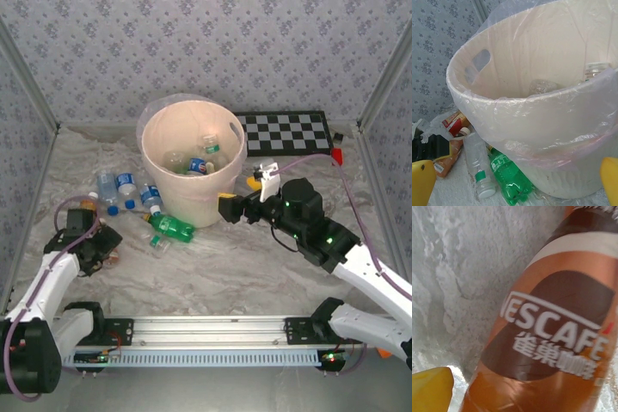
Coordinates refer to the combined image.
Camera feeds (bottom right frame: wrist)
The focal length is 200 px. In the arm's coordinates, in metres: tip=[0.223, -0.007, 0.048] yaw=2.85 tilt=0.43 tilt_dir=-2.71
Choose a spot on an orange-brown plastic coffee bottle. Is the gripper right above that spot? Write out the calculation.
Orange-brown plastic coffee bottle: pixel (565, 318)
Spot straight below the gripper: (537, 377)
Error right in the image ~ 0.004 m
Error up in the image ~ 0.032 m
Image right, in the arm's axes = (cos(yaw), sin(yaw)) = (cos(2.85), sin(2.85)) = (-0.958, 0.287)
Image up, in the arm's axes = (-sin(yaw), cos(yaw)) = (-0.287, -0.958)
Move = error right * image right + error up * image up = 0.004 * (-0.958, 0.287) + 0.032 * (-0.287, -0.958) = (-0.013, -0.030) m
New position = tip + move = (0.223, -0.007) + (-0.013, -0.030) = (0.210, -0.037) m
Length of the move = sqrt((-0.013)**2 + (-0.030)**2) = 0.033 m
Lined up (within 0.02 m)? 0.033 >= 0.02, so no
